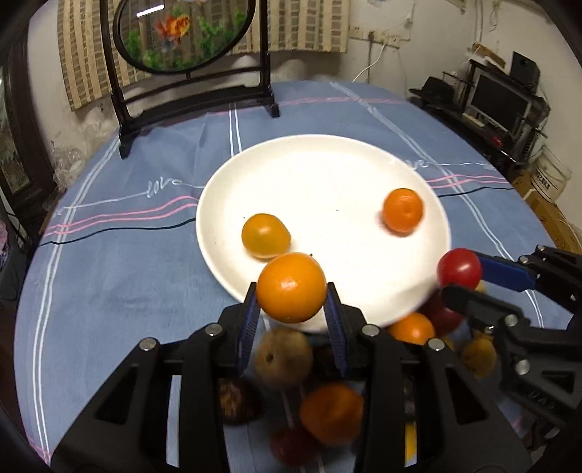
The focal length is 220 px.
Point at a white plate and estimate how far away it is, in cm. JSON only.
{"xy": [327, 167], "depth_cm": 28.4}
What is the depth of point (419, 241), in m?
0.21
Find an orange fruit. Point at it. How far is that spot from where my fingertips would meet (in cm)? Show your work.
Where the fingertips would meet: pixel (290, 289), depth ≈ 13.1 cm
Orange fruit: pixel (291, 287), depth ≈ 9.9 cm
Ahead = object depth - fingertip depth = 9.9 - 13.1 = -3.2 cm
Right of the fingertips ≈ 0.0 cm
Down from the fingertips ≈ -0.9 cm
Straight-line distance = sqrt(ahead^2 + right^2 + down^2) = sqrt((-3.2)^2 + 0.0^2 + (-0.9)^2) = 3.3 cm
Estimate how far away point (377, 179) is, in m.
0.27
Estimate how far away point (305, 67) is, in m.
0.92
